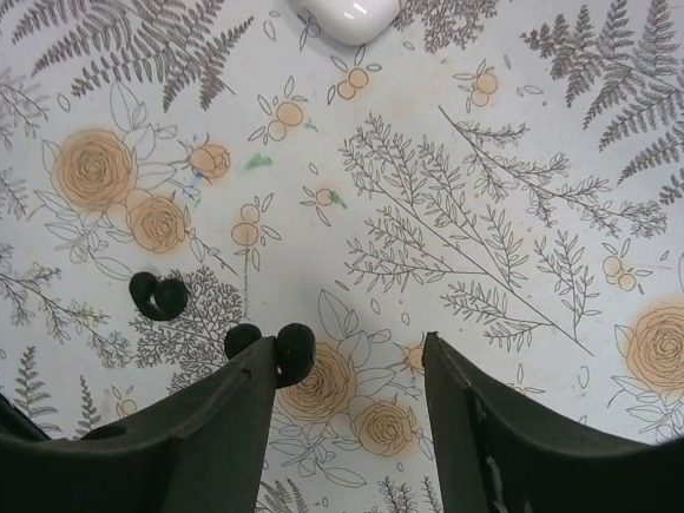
To grasp the black earbud seen at (x=160, y=301), the jaws have to slide left.
The white charging case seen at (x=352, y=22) lies roughly 145 millimetres from the fingertips.
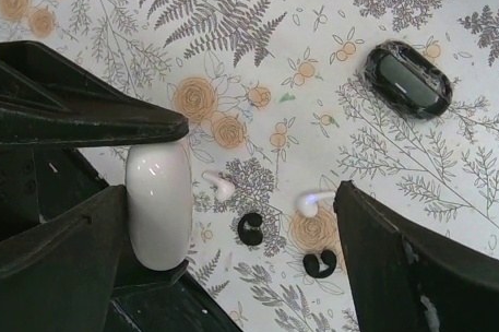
To grasp the black earbud seen at (x=312, y=267), the jaws have to slide right.
The white earbud seen at (x=225, y=187) lies roughly 206 millimetres from the fingertips.
